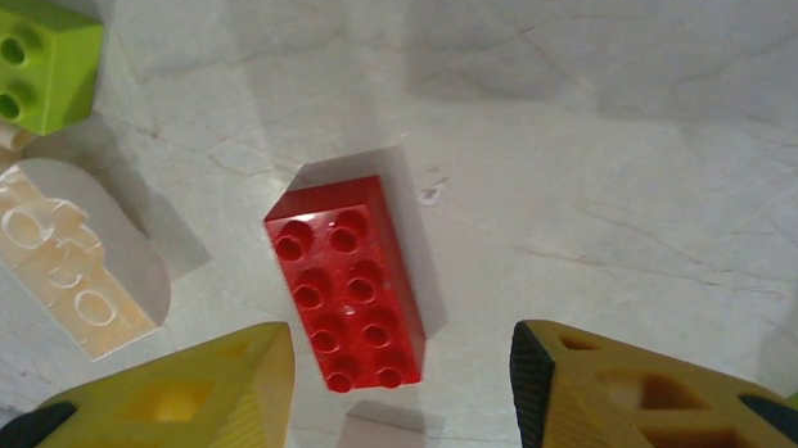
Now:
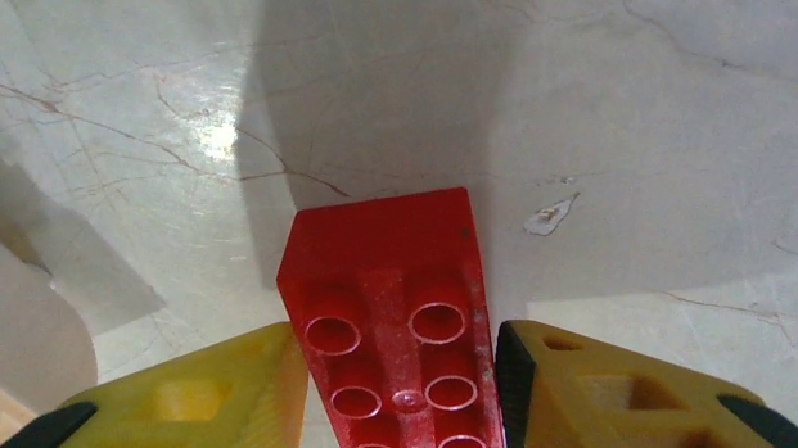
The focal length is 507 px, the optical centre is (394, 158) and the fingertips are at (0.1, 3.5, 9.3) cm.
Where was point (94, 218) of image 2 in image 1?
[173, 201]
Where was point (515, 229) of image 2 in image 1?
[412, 201]
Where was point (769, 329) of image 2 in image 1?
[602, 276]
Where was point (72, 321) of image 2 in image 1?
[159, 264]
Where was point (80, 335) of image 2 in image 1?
[162, 275]
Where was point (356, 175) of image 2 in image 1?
[314, 169]
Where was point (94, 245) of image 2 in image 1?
[173, 218]
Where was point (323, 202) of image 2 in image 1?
[298, 187]
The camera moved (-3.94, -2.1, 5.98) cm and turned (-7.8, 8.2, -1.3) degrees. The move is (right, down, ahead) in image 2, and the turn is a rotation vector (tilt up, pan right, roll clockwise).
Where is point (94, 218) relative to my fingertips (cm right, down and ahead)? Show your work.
Match in image 1: (173, 201)
Lens distortion: small
With the camera's turn undone = (173, 201) rotated by (7.8, -8.2, 1.3) degrees = (80, 126)
Disparity in y = 126 - 218 = -92 px
Pixels from centre = 126 - 158 = -32 px
Depth = (focal length * move down - pixels from centre * move ahead) / disparity = (507 * (-2.1) - (-32) * 5.98) / (-92) = (-1064.7 - (-191.36)) / (-92) = -873.34 / (-92) = 9.5 cm
Right of the camera = (x - centre x) * depth / focal length = (94 - 394) * 9.5 / 507 = -5.6 cm
Down from the camera = (y - centre y) * depth / focal length = (218 - 158) * 9.5 / 507 = 1.1 cm
From the fingertips = (right, down, depth) - fingertips = (-5.6, 1.1, 9.5) - (0.1, 3.5, 9.3) = (-5.7, -2.4, 0.2) cm
Between the fingers? no
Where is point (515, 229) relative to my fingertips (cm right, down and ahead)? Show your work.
Match in image 1: (412, 201)
Lens distortion: small
With the camera's turn undone = (412, 201) rotated by (7.8, -8.2, 1.3) degrees = (339, 131)
Disparity in x = 339 - 515 = -176 px
Pixels from centre = 339 - 394 = -55 px
Depth = (focal length * move right - pixels from centre * move ahead) / disparity = (507 * (-3.94) - (-55) * 5.98) / (-176) = (-1997.58 - (-328.9)) / (-176) = -1668.68 / (-176) = 9.5 cm
Right of the camera = (x - centre x) * depth / focal length = (515 - 394) * 9.5 / 507 = 2.3 cm
Down from the camera = (y - centre y) * depth / focal length = (229 - 158) * 9.5 / 507 = 1.3 cm
From the fingertips = (right, down, depth) - fingertips = (2.3, 1.3, 9.5) - (0.1, 3.5, 9.3) = (2.2, -2.2, 0.2) cm
Between the fingers? no
